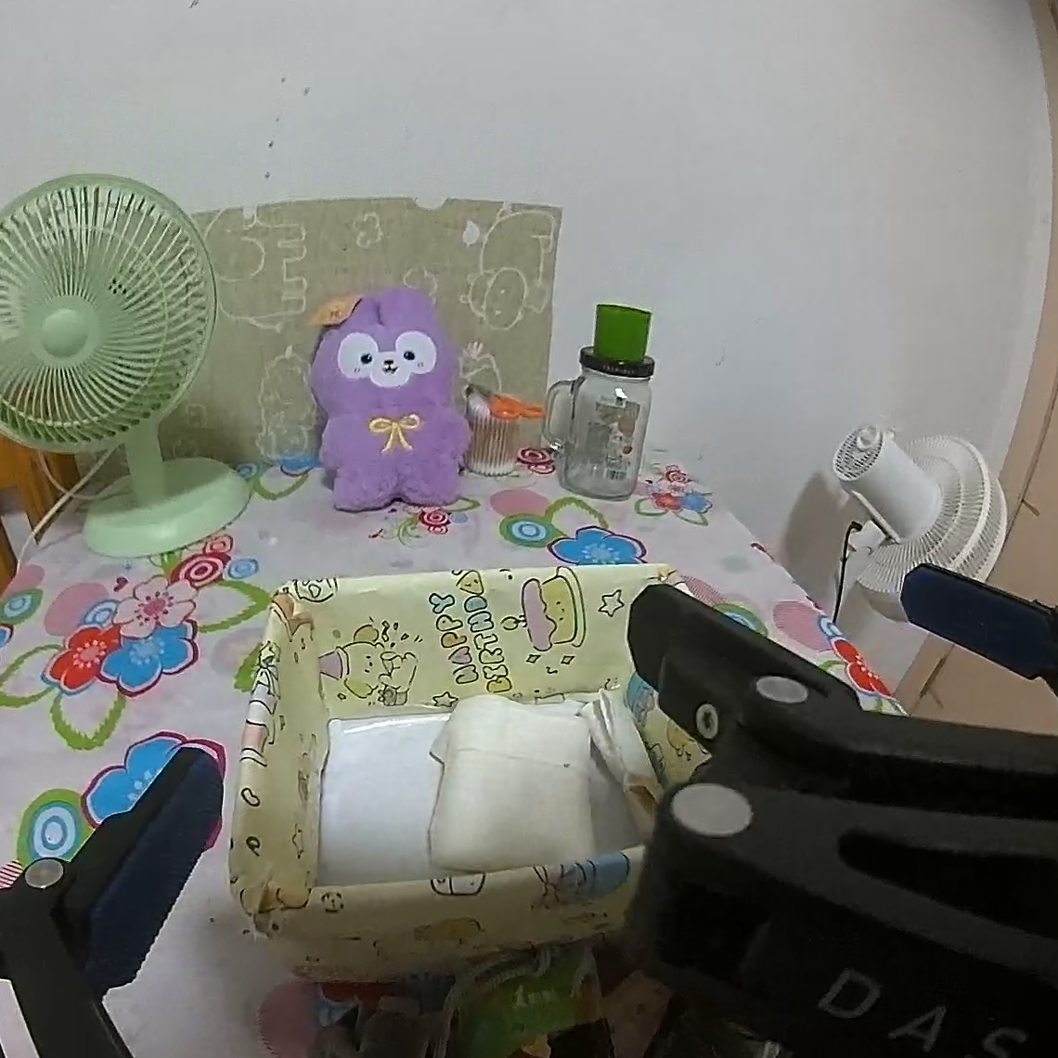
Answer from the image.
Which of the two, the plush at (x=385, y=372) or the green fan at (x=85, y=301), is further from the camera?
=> the plush
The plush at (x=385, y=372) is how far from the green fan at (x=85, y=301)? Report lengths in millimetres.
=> about 273mm
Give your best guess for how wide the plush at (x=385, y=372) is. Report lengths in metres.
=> about 0.126m
